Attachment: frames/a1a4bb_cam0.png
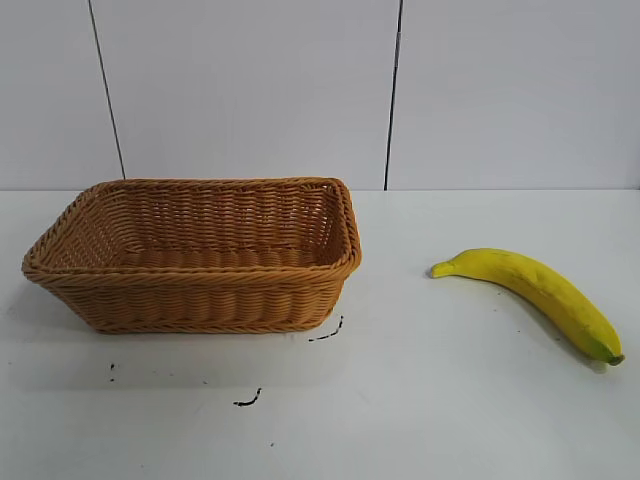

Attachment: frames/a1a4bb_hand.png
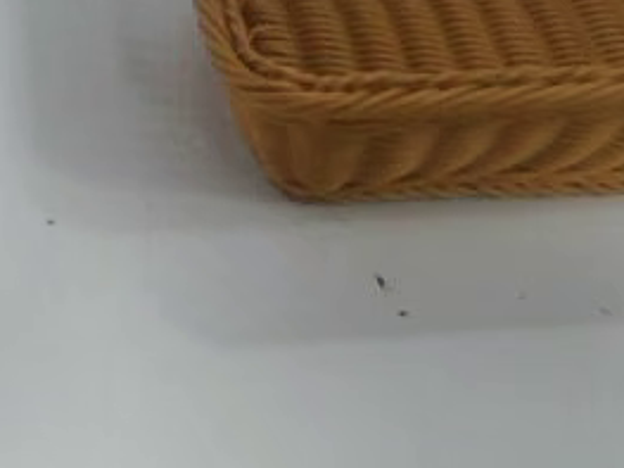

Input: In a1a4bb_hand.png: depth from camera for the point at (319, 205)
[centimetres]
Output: 39.9cm.
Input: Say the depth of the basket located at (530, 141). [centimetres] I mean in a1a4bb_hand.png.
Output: 37.1cm.
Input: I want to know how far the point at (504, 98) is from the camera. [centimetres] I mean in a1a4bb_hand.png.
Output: 33.5cm.
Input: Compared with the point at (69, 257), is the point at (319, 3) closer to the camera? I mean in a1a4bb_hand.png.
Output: Nope.
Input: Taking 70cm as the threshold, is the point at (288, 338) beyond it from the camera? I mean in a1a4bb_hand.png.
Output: Nope.
